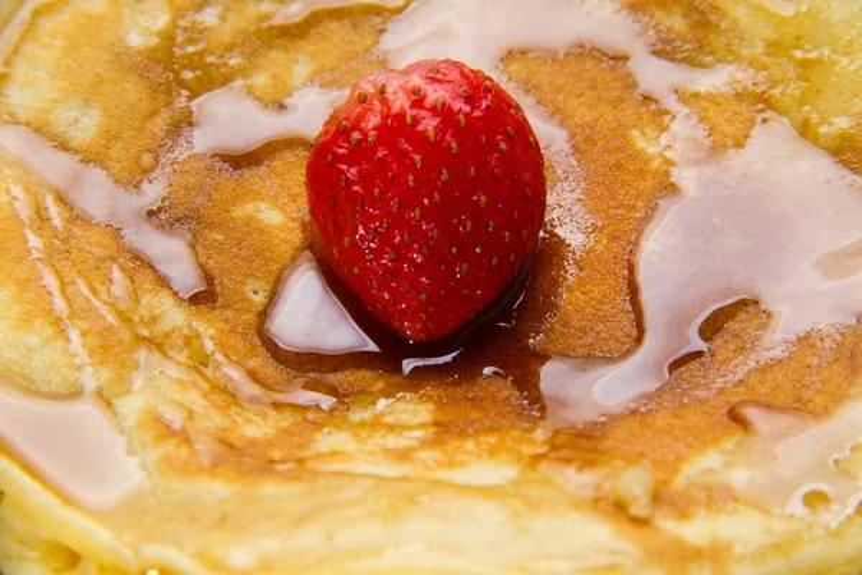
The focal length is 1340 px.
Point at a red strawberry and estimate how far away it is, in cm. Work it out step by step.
Position in the image: (427, 196)
Endpoints: (424, 339), (430, 61)
Apparent size = √((430 - 424)² + (339 - 61)²) = 278 px
Real size ≈ 3.1 cm
Distance from the camera = focal length · real size / apparent size = 1340 · 3.1 / 278 = 14.9 cm
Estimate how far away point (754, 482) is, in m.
0.138
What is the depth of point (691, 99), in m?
0.178
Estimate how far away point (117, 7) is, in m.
0.182
